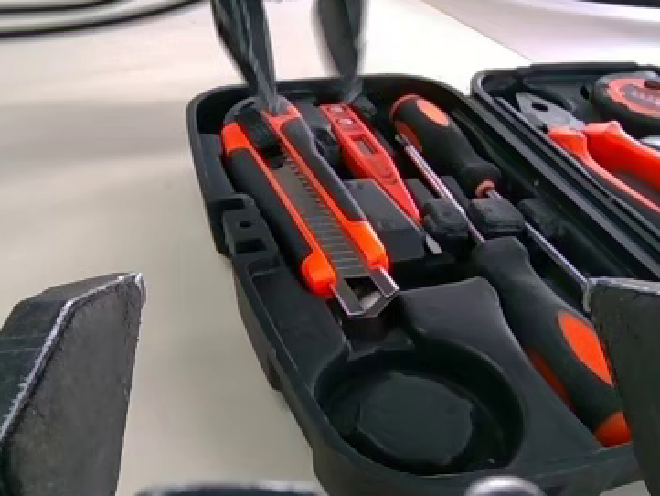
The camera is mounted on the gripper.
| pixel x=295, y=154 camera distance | 11 inches |
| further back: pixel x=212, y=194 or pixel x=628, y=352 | Pixel x=212, y=194 |
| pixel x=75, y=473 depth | 3 inches |
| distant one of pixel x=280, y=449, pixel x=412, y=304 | Pixel x=412, y=304 |
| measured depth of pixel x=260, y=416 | 8 inches |
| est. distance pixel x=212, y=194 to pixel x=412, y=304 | 3 inches |
